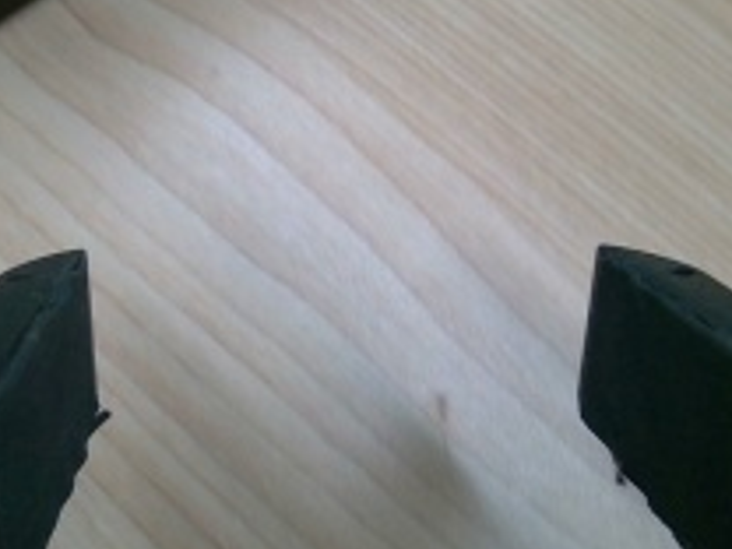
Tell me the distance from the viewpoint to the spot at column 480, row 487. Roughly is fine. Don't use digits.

Thirteen centimetres

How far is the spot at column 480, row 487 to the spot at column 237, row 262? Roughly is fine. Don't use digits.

Five centimetres

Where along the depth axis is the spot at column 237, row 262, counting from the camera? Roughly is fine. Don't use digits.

Thirteen centimetres

